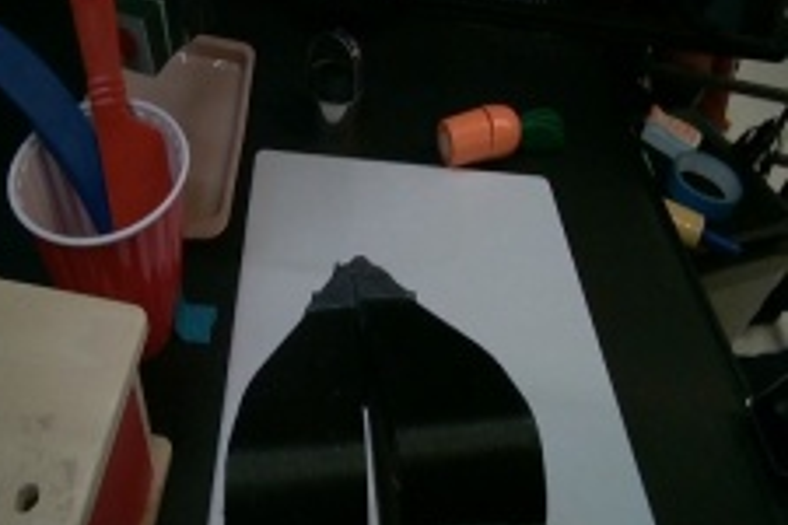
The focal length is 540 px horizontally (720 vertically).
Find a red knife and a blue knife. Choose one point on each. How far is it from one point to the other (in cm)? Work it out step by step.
Red knife: at (96, 50), depth ≈ 30.8 cm
Blue knife: at (33, 103), depth ≈ 30.8 cm
Gap across the image ≈ 4.3 cm
Depth gap = 30.8 - 30.8 = 0.0 cm
Straight-line distance = √(gap across the image² + depth gap²) = √(4.3² + 0.0²) = 4.3 cm
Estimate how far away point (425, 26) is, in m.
0.642
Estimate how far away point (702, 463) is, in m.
0.359
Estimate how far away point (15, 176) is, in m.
0.304
